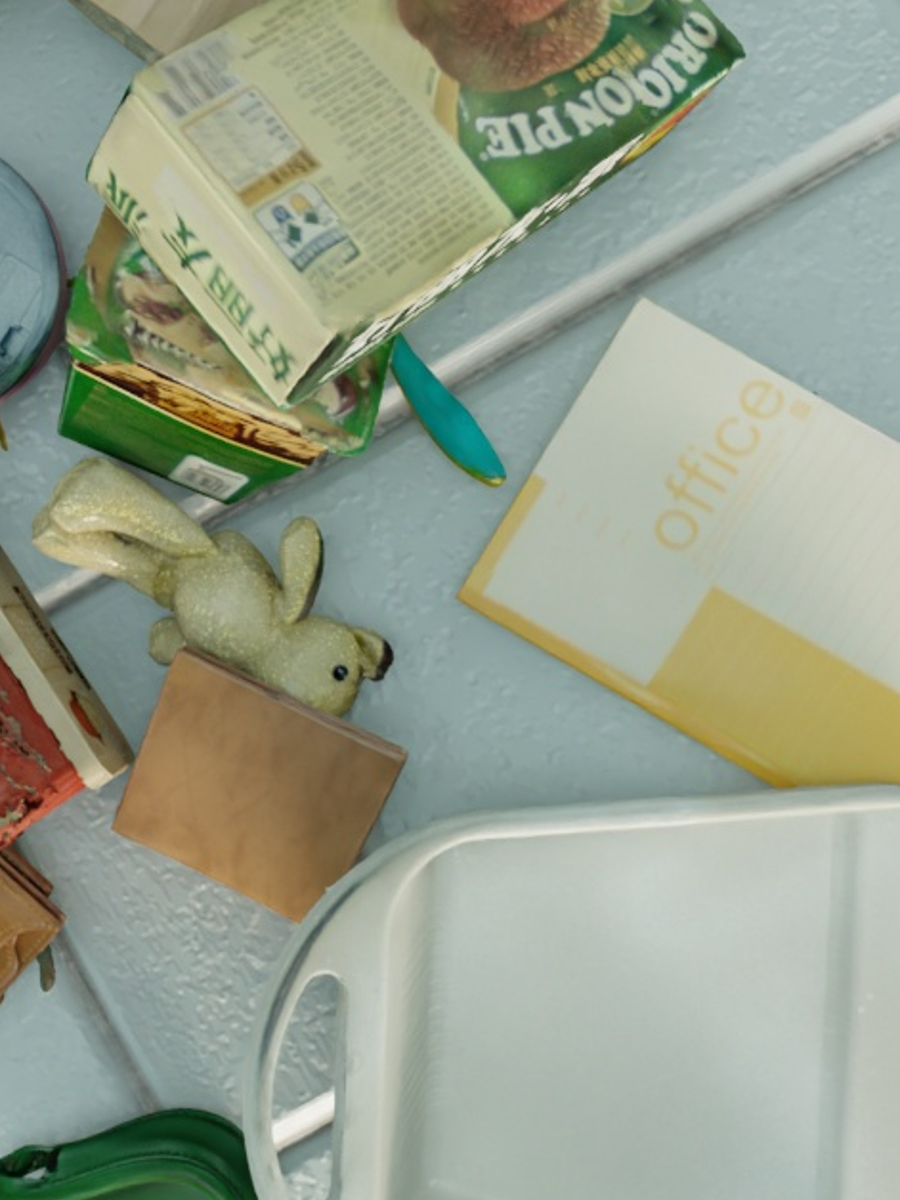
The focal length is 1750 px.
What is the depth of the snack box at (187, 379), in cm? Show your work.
Endpoints: (69, 302), (367, 445)
Actual span: about 12.7 cm
Span in the image = sqrt((367 - 69)^2 + (445 - 302)^2) = 331 px
Depth = focal length * actual span / span in the image = 1750 * 12.7 / 331 = 67.1 cm
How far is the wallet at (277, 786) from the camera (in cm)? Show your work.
Endpoints: (144, 737), (365, 846)
Actual span: about 10.0 cm
Span in the image = sqrt((365 - 144)^2 + (846 - 737)^2) = 246 px
Depth = focal length * actual span / span in the image = 1750 * 10.0 / 246 = 71.1 cm
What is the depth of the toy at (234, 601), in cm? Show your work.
Endpoints: (32, 539), (393, 649)
Actual span: about 15.2 cm
Span in the image = sqrt((393 - 32)^2 + (649 - 539)^2) = 377 px
Depth = focal length * actual span / span in the image = 1750 * 15.2 / 377 = 70.6 cm
